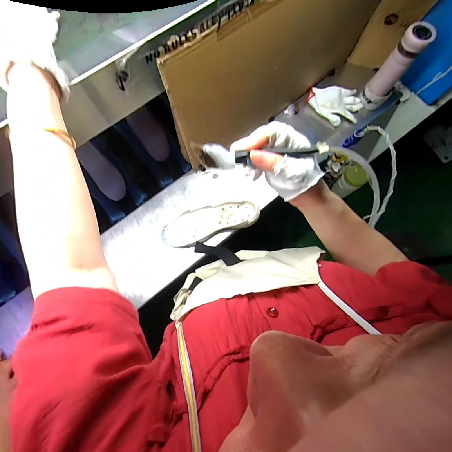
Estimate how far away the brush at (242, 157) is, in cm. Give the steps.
Edges: (198, 153), (329, 152)
Actual size parallel to the image plane ~ 16.2 cm
Size in pixels = sqrt((329 - 198)**2 + (153 - 152)**2) = 131 px
Focal length ~ 230 px
Depth = focal length * actual size / size in pixels = 230 * 16.2 / 131 = 28.4 cm
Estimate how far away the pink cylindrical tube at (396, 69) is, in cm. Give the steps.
Edges: (429, 23), (363, 105)
Actual size parallel to the image plane ~ 30.2 cm
Size in pixels = sqrt((429 - 363)**2 + (105 - 23)**2) = 105 px
Depth = focal length * actual size / size in pixels = 230 * 30.2 / 105 = 66.2 cm
